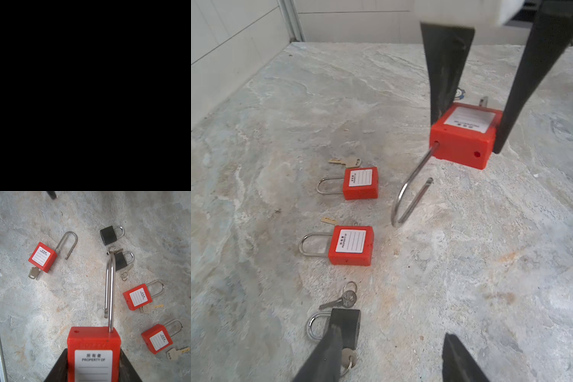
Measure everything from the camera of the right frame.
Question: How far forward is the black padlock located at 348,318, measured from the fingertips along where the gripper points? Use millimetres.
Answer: 109

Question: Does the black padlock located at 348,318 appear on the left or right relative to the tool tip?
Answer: left

